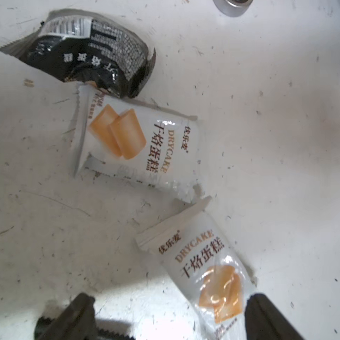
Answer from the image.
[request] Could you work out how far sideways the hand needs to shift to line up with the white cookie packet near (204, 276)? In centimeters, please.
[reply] right by 1.9
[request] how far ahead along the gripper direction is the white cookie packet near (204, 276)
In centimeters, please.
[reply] 3.6
